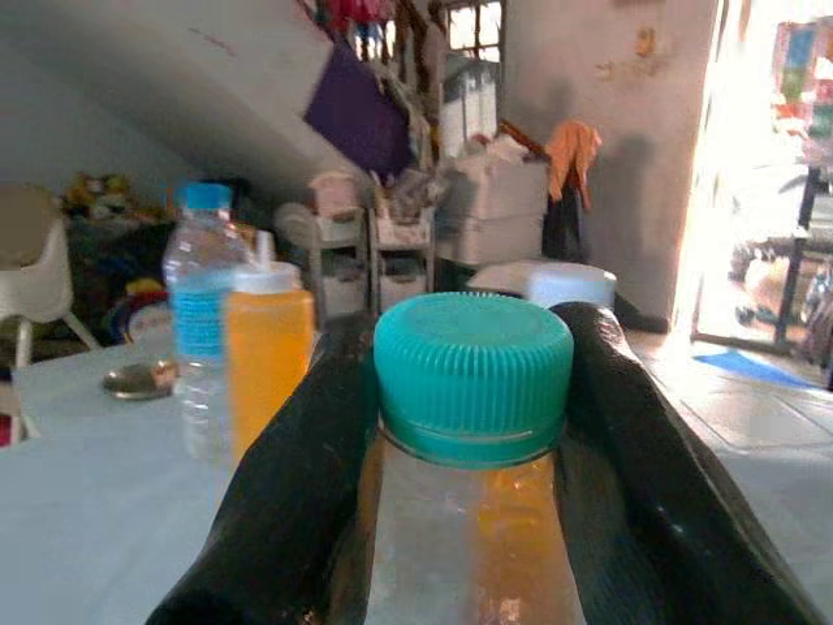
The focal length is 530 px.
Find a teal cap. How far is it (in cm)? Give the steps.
Pixel: (474, 375)
Edge pixels: (379, 380), (568, 380)
Apparent span = 568 - 379 = 189 px
True span: about 2.6 cm
Depth = focal length * true span / apparent span = 530 * 2.6 / 189 = 7.3 cm
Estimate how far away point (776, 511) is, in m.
0.379
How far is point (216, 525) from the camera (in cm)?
6.1
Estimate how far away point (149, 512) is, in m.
0.362
